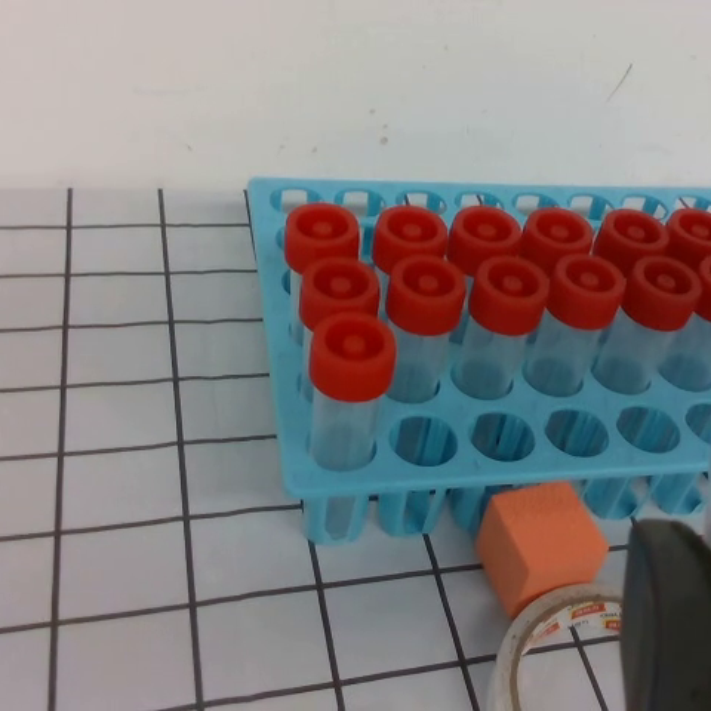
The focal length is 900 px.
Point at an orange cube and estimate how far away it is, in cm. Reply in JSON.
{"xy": [539, 544], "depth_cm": 34.1}
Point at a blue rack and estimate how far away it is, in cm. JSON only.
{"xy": [456, 448], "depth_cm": 34.8}
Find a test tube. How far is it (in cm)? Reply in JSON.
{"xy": [322, 230], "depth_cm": 34.2}
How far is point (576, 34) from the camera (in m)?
0.52
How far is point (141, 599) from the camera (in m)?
0.33
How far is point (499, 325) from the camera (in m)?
0.33
